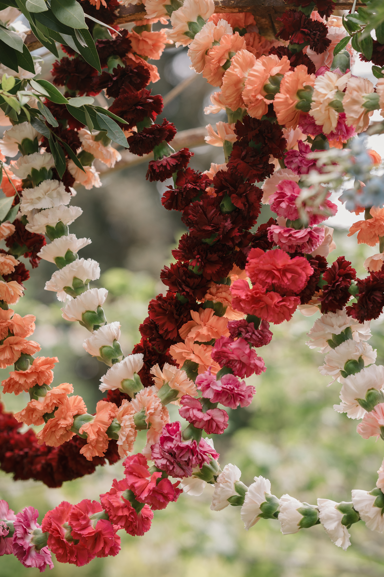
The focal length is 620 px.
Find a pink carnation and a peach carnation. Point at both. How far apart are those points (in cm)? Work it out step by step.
Pink carnation: pixel (180, 452), depth ≈ 60.7 cm
Peach carnation: pixel (260, 82), depth ≈ 61.7 cm
Offset in the image plane ≈ 37.5 cm
Depth offset = 61.7 - 60.7 = 1.0 cm
Distance = sqrt(offset in the image plane^2 + depth offset^2) = sqrt(37.5^2 + 1.0^2) = 37.5 cm
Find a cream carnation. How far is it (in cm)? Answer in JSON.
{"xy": [336, 328], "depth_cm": 64.9}
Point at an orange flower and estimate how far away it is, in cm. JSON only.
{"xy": [291, 95], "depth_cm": 60.8}
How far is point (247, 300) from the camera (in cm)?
58.6
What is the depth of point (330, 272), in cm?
63.9
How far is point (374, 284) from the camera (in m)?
0.614
